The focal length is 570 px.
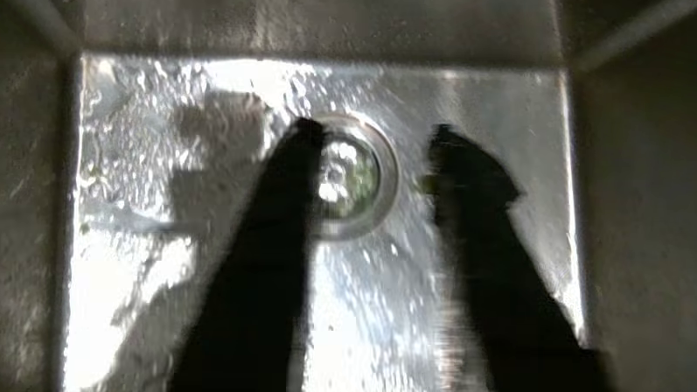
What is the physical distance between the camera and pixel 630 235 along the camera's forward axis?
18.66 inches

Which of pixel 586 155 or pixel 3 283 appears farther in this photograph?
pixel 586 155

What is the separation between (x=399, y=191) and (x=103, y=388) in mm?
312

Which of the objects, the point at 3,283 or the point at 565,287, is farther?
the point at 565,287

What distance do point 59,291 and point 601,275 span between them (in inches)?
18.53

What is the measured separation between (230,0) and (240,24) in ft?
0.124

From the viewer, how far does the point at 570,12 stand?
0.444m

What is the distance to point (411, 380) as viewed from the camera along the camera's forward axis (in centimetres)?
51.6

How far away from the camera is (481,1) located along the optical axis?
1.397ft

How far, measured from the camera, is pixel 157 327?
48.8 centimetres

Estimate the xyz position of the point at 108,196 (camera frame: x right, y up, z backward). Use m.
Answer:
(-0.210, -0.001, -0.492)

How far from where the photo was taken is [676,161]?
42.7 centimetres

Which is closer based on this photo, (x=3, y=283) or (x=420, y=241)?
(x=3, y=283)

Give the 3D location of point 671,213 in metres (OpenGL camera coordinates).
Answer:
(0.242, -0.013, -0.434)

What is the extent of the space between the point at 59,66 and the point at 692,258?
0.521m

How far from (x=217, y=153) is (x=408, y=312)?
0.228 m

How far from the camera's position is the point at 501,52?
1.691 ft

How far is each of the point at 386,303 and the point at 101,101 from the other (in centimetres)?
31.7

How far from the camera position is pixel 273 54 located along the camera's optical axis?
510mm

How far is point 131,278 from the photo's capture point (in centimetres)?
48.8

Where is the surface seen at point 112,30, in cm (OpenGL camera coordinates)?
(-19.3, 13.6, -45.6)
